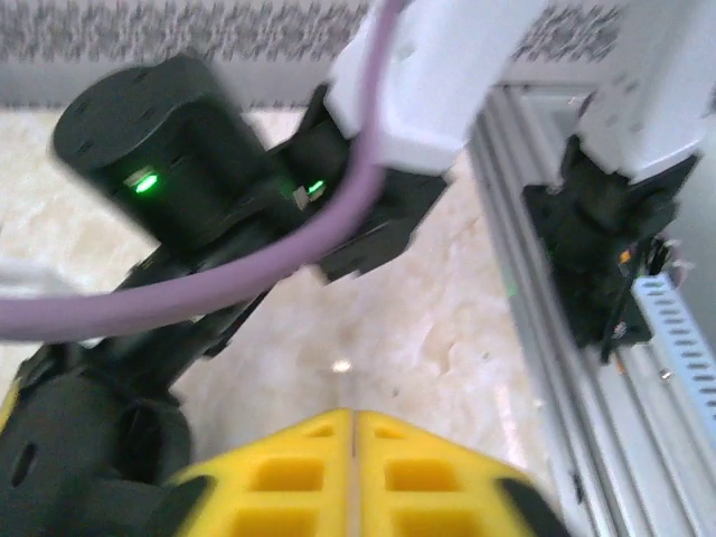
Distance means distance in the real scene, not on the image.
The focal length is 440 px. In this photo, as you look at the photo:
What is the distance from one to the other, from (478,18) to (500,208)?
0.342 metres

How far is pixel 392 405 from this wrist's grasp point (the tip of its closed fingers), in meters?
0.273

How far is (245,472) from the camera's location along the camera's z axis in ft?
0.214

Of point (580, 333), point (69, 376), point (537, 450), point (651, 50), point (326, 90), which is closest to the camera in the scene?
point (69, 376)

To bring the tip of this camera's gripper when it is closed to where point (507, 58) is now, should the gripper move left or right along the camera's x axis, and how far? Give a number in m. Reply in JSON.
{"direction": "right", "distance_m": 0.066}

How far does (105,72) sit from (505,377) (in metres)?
0.634

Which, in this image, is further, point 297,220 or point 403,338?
point 403,338

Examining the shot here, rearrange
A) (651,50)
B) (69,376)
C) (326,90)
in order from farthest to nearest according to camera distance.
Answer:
(651,50), (326,90), (69,376)

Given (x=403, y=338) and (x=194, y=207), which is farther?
(x=403, y=338)

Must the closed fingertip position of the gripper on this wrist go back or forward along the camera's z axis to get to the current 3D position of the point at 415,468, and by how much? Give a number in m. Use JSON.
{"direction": "back", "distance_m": 0.023}

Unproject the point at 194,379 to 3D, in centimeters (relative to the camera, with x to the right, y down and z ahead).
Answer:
(-13.1, 9.0, 36.6)

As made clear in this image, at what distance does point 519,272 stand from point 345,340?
0.617 feet

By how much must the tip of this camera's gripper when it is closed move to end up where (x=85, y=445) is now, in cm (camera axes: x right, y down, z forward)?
(-10.3, 3.3, 7.4)

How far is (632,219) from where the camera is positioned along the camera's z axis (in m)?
0.335

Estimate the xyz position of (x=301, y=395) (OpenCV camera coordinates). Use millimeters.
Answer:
(-40, 101, 359)

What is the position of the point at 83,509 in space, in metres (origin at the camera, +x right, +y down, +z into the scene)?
(-0.093, 0.083, 0.152)

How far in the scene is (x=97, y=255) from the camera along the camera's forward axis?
1.444 ft

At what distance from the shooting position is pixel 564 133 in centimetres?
56.8

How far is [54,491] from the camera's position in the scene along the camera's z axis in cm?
15.4

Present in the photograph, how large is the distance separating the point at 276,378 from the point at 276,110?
383 mm

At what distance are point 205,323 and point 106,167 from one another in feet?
0.311

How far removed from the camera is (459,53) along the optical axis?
0.575 feet

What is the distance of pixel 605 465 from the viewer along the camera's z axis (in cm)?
32.4

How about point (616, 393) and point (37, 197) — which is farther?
point (37, 197)

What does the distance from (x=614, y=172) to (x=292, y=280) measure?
283 millimetres

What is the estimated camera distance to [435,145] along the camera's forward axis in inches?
7.96

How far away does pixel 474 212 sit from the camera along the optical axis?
48.3 cm
